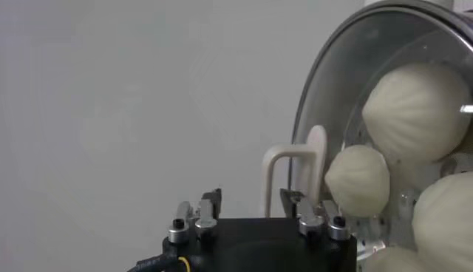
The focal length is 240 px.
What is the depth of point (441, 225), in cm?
13.3
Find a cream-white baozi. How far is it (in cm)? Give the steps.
Pixel: (357, 176)
Edges: (357, 145), (357, 216)
Size in the image = 216 - 145 = 71 px
Actual size ≈ 7.4 cm
Depth = focal length * actual size / size in the image = 240 * 7.4 / 71 = 25.0 cm
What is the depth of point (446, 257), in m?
0.128
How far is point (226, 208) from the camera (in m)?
0.517
